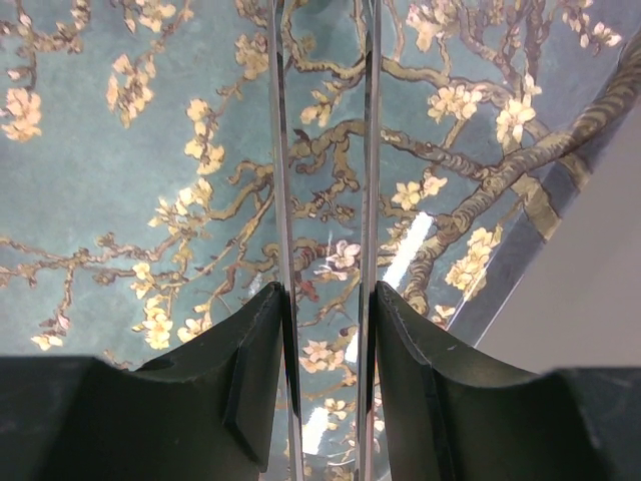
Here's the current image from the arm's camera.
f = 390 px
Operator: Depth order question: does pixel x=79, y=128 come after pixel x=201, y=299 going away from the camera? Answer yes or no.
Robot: no
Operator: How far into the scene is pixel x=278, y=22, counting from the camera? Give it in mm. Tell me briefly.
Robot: Maybe 176mm.
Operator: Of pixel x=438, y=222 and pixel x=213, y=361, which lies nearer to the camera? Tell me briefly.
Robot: Closer: pixel x=213, y=361
